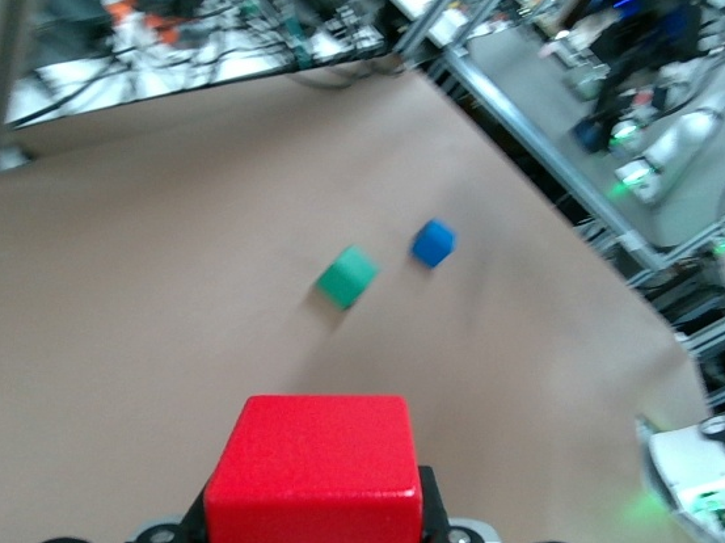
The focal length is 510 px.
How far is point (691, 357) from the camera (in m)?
1.43
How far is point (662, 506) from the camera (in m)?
0.83
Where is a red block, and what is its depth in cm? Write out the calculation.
Position in the image: (315, 487)
Edge pixels: (205, 502), (421, 502)
Apparent size = 421 - 205 = 216 px
True size ≈ 4.8 cm
Distance from the camera = focal length * true size / apparent size = 510 * 4.8 / 216 = 11.3 cm
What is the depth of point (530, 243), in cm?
117.8
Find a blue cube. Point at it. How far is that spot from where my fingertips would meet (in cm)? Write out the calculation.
Where the fingertips would meet: at (323, 492), depth ≈ 16.4 cm
Blue cube: at (434, 241), depth ≈ 79.9 cm
Forward = object depth - fingertip depth = 79.9 - 16.4 = 63.5 cm
Right of the fingertips ≈ 13.4 cm
Down from the fingertips ≈ -15.3 cm
Straight-line distance = sqrt(forward^2 + right^2 + down^2) = sqrt(63.5^2 + 13.4^2 + (-15.3)^2) = 66.7 cm
